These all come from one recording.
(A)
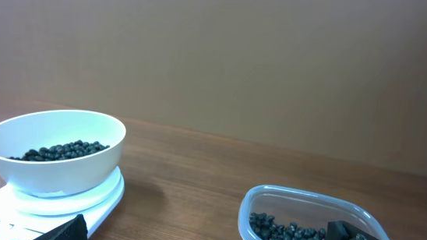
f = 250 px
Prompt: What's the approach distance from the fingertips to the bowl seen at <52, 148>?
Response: 0.276 metres more.

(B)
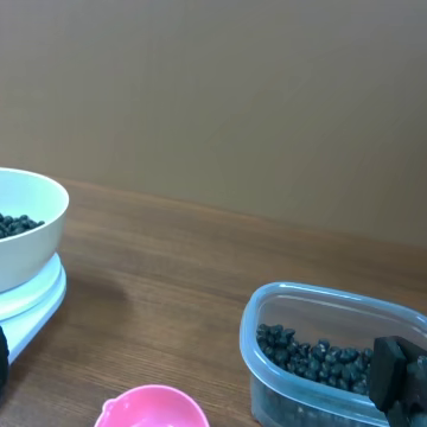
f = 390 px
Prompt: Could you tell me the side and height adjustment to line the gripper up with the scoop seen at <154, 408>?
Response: Needs 0.027 metres to the left and 0.150 metres down to point at the scoop seen at <154, 408>.

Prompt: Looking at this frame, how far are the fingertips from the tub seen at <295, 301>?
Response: Distance is 0.255 metres.

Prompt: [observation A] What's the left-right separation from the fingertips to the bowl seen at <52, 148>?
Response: I'd say 0.247 metres to the left.

